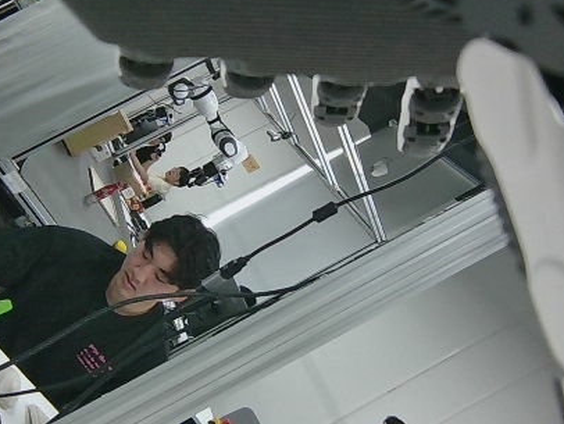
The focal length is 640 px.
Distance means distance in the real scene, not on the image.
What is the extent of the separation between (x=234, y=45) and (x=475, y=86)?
0.035 m

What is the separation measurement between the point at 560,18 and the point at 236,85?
3.77 inches

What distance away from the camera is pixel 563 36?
0.236 ft

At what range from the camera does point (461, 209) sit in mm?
659

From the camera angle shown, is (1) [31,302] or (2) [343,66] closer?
(2) [343,66]

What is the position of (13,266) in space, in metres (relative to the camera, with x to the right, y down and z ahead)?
(-0.631, 0.127, 1.498)

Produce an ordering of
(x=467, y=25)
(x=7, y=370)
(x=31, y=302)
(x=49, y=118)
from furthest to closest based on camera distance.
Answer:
(x=49, y=118), (x=31, y=302), (x=7, y=370), (x=467, y=25)

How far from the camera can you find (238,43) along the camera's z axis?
9.5 centimetres

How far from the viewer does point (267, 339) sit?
1.966 feet

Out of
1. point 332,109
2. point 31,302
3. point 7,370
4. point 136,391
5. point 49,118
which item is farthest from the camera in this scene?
point 49,118

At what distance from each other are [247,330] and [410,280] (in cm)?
16.4

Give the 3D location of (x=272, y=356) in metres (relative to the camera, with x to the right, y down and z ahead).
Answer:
(-0.008, 0.135, 0.598)

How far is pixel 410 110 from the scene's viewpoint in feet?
0.616

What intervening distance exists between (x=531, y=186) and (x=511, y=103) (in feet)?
0.039

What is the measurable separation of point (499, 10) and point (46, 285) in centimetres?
160.7

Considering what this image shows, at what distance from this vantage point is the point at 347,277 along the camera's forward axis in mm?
608

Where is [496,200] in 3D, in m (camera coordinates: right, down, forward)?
(0.031, -0.002, 0.093)

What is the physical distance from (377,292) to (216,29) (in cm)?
53.4

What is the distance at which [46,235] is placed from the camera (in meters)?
1.598

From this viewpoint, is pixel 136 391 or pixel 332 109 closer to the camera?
pixel 332 109

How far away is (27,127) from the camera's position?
7.753 feet

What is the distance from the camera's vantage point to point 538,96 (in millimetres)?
79

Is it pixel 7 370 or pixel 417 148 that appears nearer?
pixel 417 148
